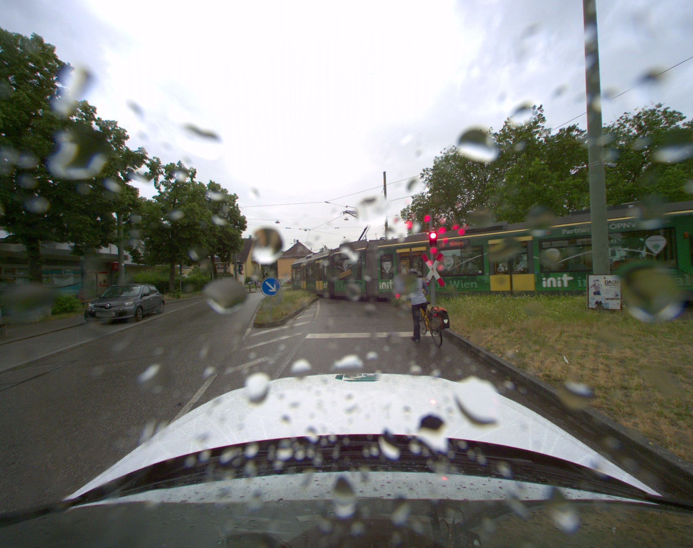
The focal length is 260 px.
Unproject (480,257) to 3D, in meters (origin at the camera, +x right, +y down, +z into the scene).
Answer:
(5.72, -0.68, 11.09)

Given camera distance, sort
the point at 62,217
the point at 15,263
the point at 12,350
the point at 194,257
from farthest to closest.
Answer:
1. the point at 194,257
2. the point at 15,263
3. the point at 62,217
4. the point at 12,350

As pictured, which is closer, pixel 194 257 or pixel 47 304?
pixel 47 304

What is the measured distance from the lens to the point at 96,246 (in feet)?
53.3

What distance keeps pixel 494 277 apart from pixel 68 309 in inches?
800

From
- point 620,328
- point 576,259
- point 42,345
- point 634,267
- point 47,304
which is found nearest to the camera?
point 620,328

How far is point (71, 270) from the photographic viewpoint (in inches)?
814

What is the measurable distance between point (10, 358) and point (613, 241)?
17.0 m

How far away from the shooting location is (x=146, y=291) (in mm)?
11262

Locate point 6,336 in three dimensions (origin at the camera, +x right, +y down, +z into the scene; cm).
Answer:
(-1044, 191, 844)

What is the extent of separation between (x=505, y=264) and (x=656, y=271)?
4.14 meters

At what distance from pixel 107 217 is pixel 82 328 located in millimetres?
8687

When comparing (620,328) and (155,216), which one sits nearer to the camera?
(620,328)

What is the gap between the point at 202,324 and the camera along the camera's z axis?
9544 millimetres

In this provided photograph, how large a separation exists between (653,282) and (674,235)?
5.00 ft

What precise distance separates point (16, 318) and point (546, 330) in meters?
20.0

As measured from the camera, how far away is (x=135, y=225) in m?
21.1

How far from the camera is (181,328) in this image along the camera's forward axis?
9.19 m

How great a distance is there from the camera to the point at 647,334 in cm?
508

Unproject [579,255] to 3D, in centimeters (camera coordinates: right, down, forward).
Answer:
(828, -65, 915)

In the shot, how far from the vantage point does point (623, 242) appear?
851 cm

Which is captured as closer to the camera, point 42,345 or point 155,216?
point 42,345

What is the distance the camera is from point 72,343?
7659 mm
